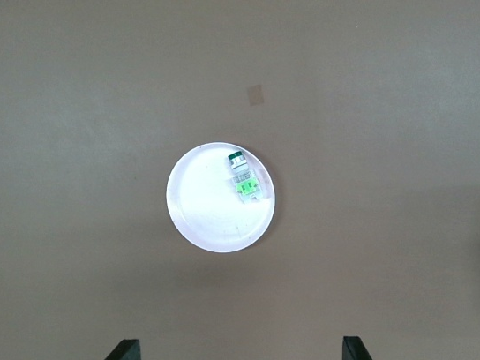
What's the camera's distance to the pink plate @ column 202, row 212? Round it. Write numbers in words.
fifty-nine centimetres
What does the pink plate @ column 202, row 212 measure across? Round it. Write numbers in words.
nineteen centimetres
